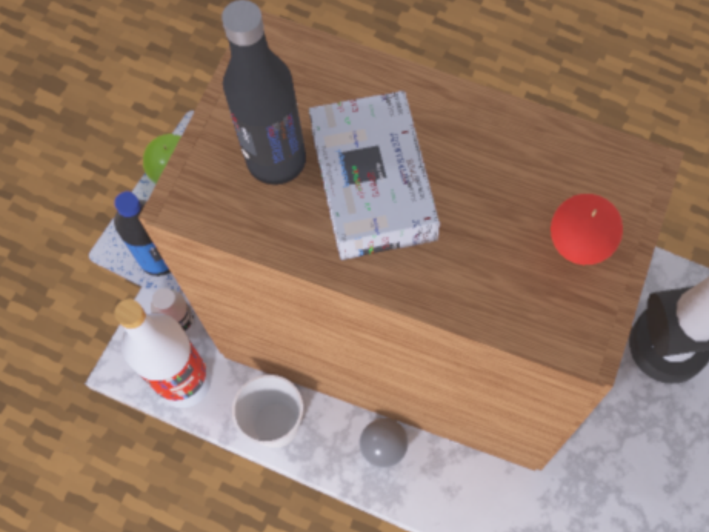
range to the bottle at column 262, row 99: 0.82 m
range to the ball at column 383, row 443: 1.26 m
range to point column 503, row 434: 1.18 m
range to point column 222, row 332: 1.25 m
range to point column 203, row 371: 1.32 m
